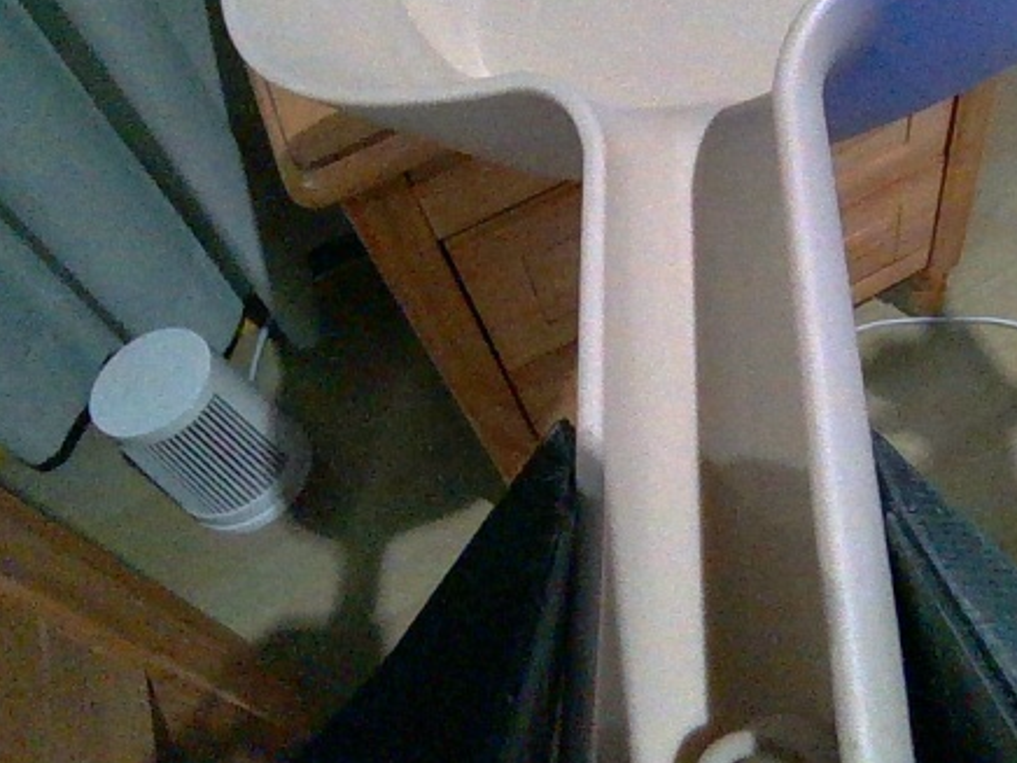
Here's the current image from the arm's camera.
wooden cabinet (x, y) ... (x=470, y=269)
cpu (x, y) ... no cpu visible
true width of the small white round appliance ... 0.114 m
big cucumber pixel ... not in view
